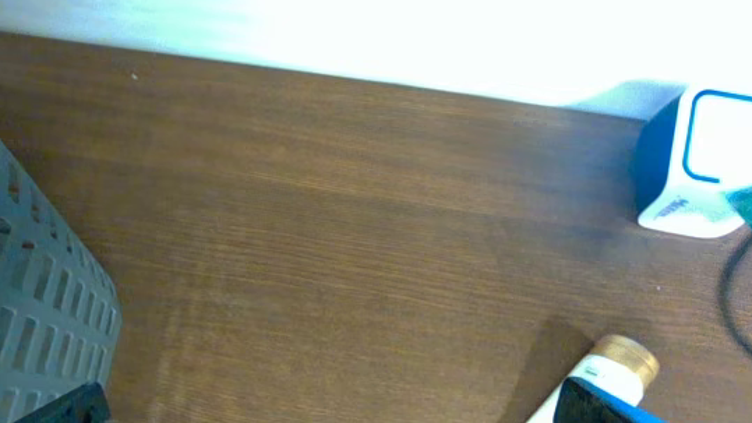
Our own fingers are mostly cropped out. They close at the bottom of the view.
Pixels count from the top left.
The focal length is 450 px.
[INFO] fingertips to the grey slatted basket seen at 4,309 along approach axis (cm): 11.4
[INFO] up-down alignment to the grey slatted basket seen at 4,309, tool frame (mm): 53 down
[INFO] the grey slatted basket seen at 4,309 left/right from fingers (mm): 163 to the left
